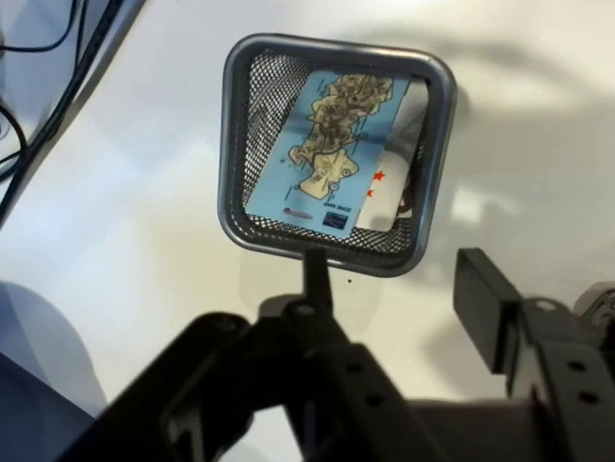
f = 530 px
I wonder if the spot at 491,250 is further away from the camera than the spot at 38,423. Yes or no? -> No.
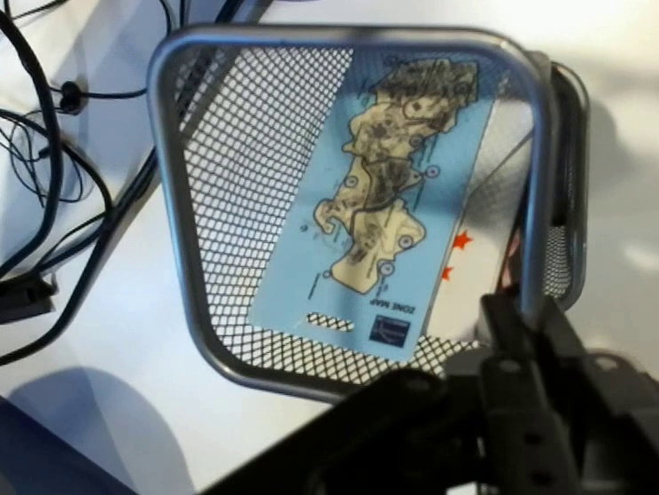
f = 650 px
I wonder if the spot at 282,410 is further away from the camera than the spot at 485,12. Yes or no? -> Yes.
